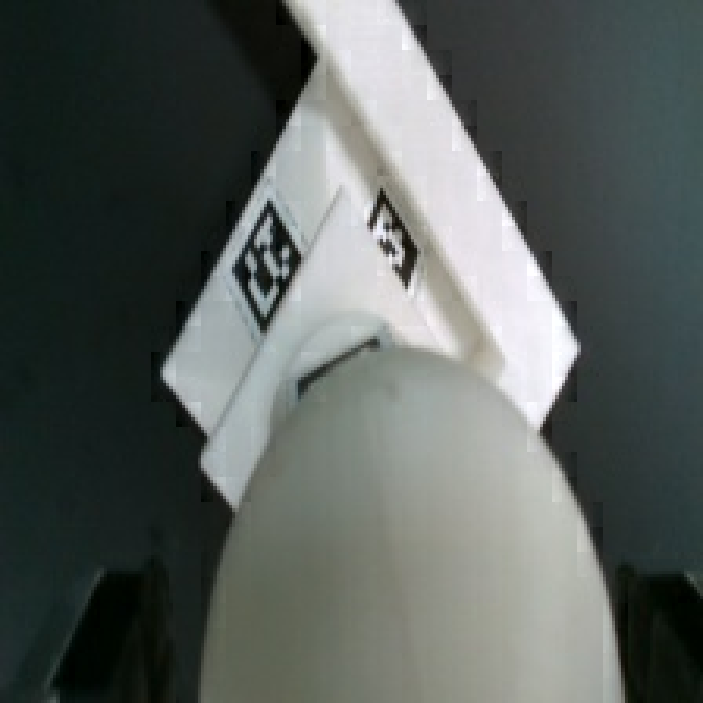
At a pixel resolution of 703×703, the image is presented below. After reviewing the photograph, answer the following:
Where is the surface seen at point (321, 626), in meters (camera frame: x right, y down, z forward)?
(-0.004, 0.020, 0.062)

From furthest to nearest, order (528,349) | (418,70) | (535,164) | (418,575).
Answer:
(535,164) → (528,349) → (418,70) → (418,575)

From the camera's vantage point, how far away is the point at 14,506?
18.5cm

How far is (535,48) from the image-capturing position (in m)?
0.189

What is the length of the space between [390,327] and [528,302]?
6.6cm

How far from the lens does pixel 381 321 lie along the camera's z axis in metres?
0.129

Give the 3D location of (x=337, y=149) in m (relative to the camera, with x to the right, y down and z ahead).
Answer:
(-0.007, -0.038, 0.169)

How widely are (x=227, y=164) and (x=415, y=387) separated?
0.420 ft

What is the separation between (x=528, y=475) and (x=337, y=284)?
68 millimetres

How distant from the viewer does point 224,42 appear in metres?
0.174

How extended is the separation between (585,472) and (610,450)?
12mm

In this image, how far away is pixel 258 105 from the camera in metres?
0.178

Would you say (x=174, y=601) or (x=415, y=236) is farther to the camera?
(x=174, y=601)

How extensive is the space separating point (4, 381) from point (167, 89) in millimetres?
84

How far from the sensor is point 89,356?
0.182m

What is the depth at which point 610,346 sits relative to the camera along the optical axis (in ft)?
0.693

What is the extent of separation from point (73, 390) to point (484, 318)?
0.149m

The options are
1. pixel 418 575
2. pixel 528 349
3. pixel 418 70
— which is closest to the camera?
pixel 418 575

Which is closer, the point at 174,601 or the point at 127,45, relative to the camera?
the point at 127,45

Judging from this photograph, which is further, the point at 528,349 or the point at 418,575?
the point at 528,349

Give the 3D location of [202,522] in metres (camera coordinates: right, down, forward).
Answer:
(-0.061, 0.039, 0.197)

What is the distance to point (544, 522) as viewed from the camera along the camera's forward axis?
0.069 meters

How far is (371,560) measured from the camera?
63 mm
